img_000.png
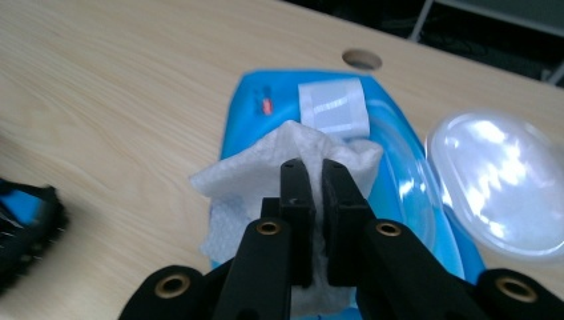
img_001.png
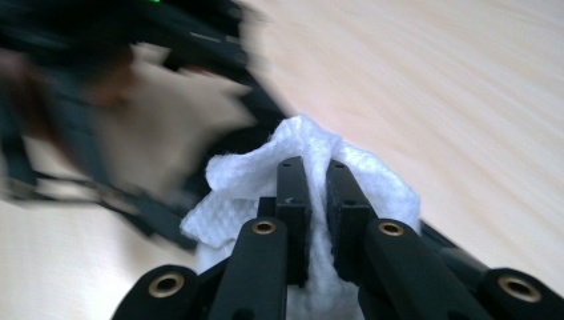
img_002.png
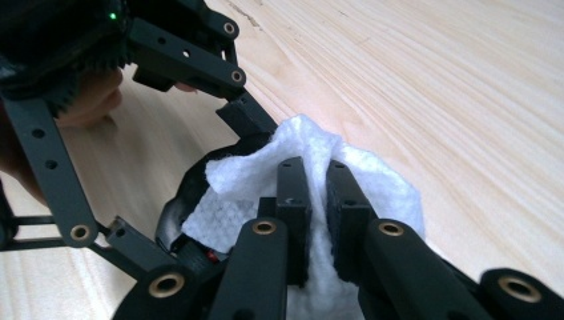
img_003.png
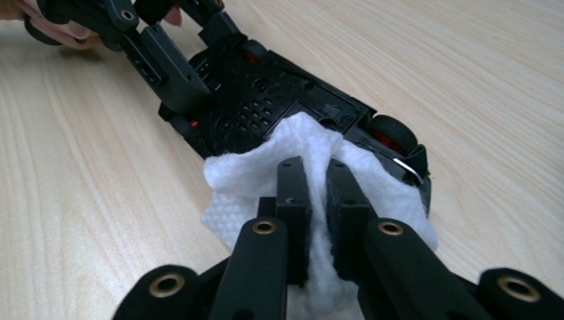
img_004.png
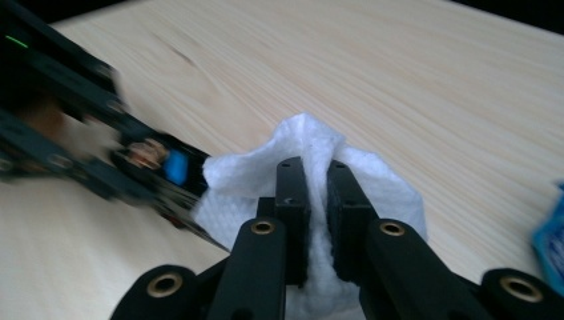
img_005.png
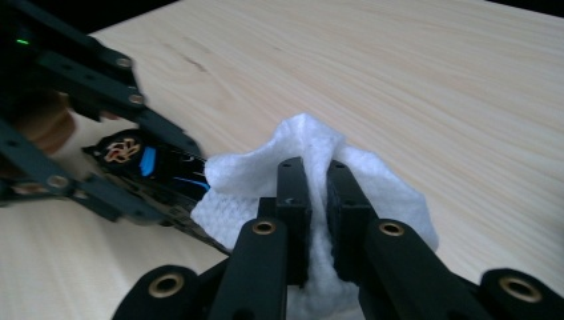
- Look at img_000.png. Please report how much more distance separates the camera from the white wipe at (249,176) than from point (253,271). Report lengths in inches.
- about 2.2 inches
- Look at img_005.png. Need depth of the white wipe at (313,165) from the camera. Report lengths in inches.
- about 4.0 inches
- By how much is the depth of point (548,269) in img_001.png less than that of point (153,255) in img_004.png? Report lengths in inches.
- 1.3 inches
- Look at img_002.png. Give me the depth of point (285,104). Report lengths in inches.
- about 7.9 inches
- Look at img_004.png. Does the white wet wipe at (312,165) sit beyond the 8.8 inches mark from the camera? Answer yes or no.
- no
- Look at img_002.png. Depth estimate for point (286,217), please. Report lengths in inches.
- about 2.8 inches
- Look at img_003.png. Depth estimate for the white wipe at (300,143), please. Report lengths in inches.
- about 4.2 inches
